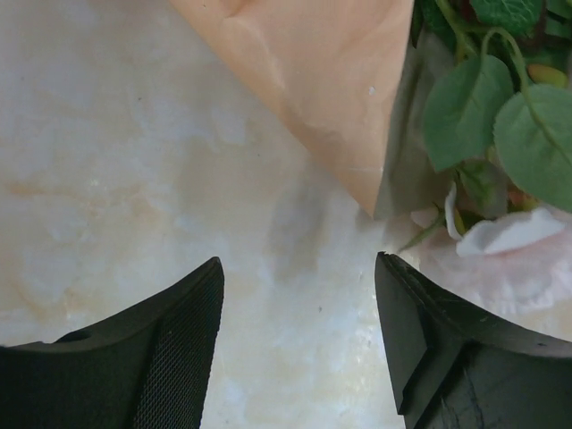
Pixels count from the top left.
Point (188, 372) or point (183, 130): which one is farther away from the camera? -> point (183, 130)
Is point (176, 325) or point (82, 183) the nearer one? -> point (176, 325)
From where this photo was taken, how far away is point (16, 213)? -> 18.7 cm
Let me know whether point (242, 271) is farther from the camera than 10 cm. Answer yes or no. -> yes
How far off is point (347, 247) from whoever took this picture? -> 19.8 cm
